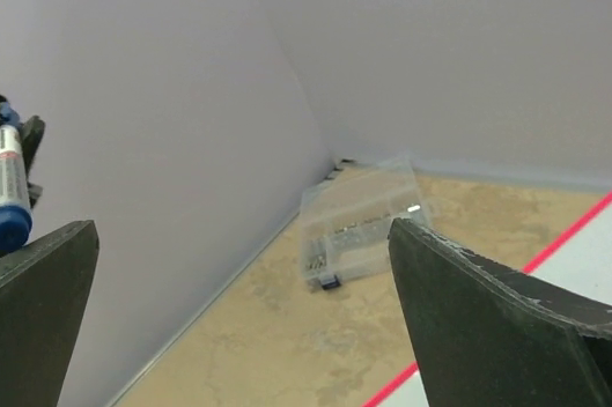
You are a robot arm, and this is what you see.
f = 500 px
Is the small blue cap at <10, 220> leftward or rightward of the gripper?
left

